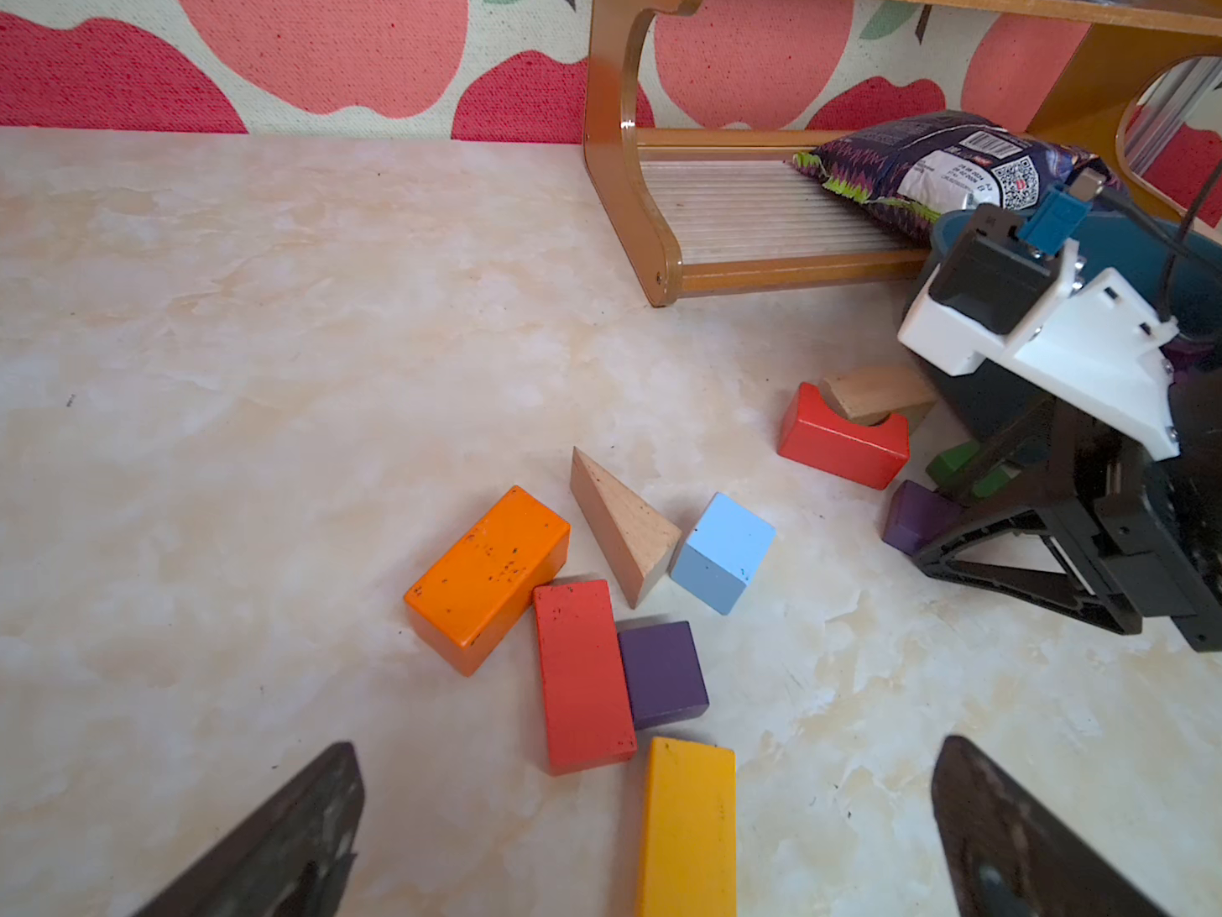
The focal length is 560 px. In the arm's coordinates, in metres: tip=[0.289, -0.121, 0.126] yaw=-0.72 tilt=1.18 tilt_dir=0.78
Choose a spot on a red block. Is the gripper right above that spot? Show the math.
Red block: at (582, 677)
Spot straight below the gripper: (584, 856)
Error right in the image ~ -0.005 m
Error up in the image ~ 0.049 m
Image right, in the arm's axes = (cos(yaw), sin(yaw)) = (cos(-0.72), sin(-0.72)) = (0.752, -0.659)
Image up, in the arm's axes = (-sin(yaw), cos(yaw)) = (0.659, 0.752)
Move = error right * image right + error up * image up = -0.005 * (0.752, -0.659) + 0.049 * (0.659, 0.752) = (0.029, 0.040) m
Target = tip + move = (0.289, -0.121) + (0.029, 0.040) = (0.318, -0.081) m
Distance to move = sqrt(0.029**2 + 0.040**2) = 0.049 m
Lined up (within 0.02 m)? 0.049 >= 0.02, so no
